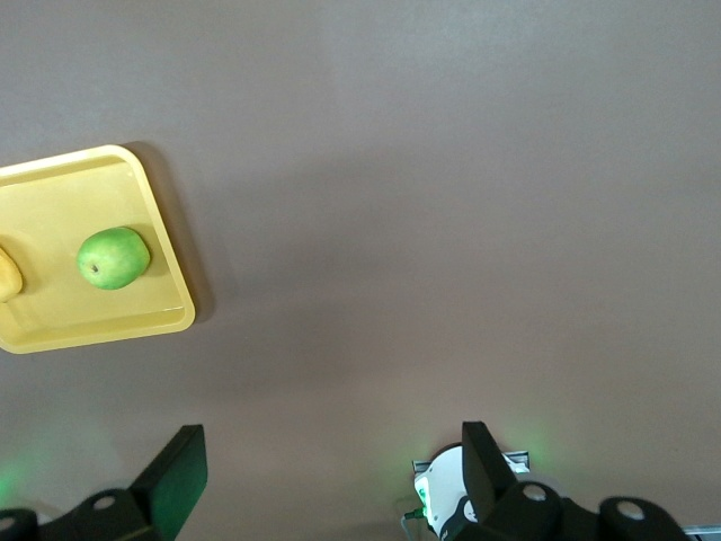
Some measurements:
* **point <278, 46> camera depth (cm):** 49.4
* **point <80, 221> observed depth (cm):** 59.6
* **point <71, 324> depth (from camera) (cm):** 66.5
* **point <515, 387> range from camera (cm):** 65.1
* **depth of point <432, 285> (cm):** 59.7
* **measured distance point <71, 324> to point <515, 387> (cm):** 68.4
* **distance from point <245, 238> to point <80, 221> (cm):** 23.1
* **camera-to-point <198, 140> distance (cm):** 54.3
